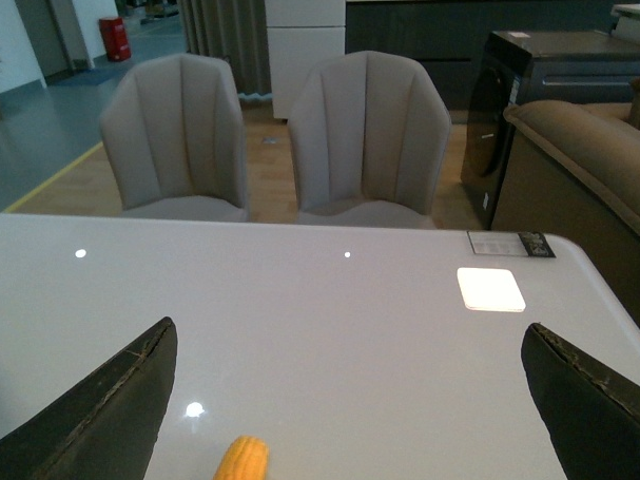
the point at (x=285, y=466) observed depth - 41.5 cm
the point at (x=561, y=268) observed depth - 71.4 cm
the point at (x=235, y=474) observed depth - 35.2 cm
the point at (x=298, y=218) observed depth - 129.8 cm
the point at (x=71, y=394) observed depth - 7.3 cm
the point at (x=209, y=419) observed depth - 46.3 cm
